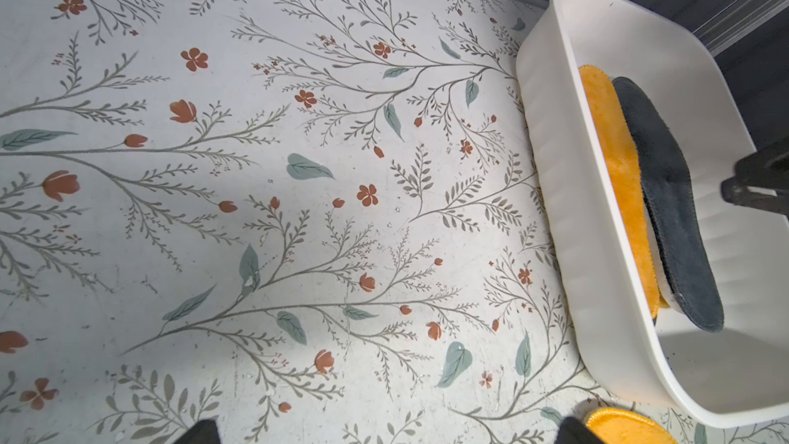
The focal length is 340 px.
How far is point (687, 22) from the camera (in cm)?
54.1
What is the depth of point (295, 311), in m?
0.206
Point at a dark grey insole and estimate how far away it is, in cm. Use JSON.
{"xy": [668, 193], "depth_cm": 33.3}
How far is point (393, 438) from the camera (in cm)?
20.5
